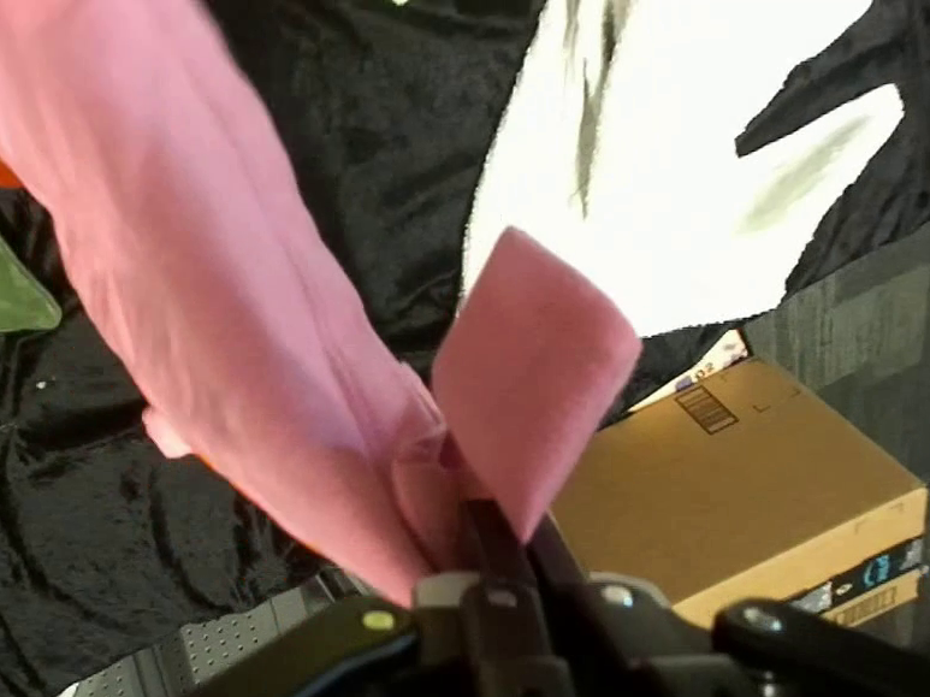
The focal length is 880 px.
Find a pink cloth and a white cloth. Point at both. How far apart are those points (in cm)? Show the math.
Pink cloth: pixel (288, 423), depth ≈ 18.3 cm
White cloth: pixel (683, 220), depth ≈ 48.7 cm
Gap in the image plane ≈ 22.9 cm
Depth gap = 48.7 − 18.3 = 30.4 cm
Distance = √(gap in the image plane² + depth gap²) = √(22.9² + 30.4²) = 38.1 cm
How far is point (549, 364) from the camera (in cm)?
15.4
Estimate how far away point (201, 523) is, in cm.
56.1
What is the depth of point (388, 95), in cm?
43.0
